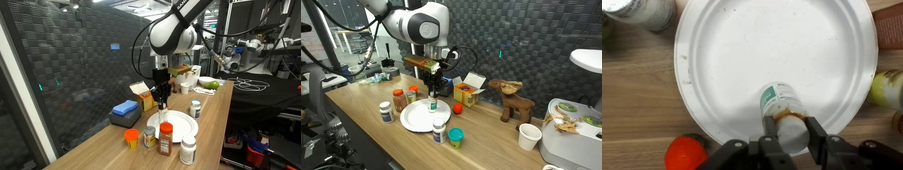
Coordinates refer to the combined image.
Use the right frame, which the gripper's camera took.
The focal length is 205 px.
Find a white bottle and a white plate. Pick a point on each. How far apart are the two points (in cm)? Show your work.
White bottle: at (783, 102), depth: about 18.2 cm
White plate: at (775, 50), depth: about 23.3 cm
Gap in the image plane: about 5.8 cm
Depth gap = 23.3 - 18.2 = 5.1 cm
Straight-line distance = sqrt(gap in the image plane^2 + depth gap^2) = sqrt(5.8^2 + 5.1^2) = 7.7 cm
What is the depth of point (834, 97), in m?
0.25
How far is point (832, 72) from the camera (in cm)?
24.3
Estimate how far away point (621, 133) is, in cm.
24.2
